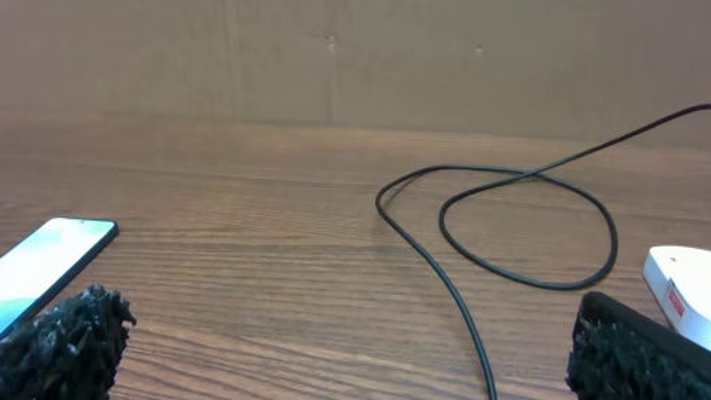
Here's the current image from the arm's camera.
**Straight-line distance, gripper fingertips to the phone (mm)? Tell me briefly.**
Straight-line range from the fingertips to the phone: 384 millimeters.

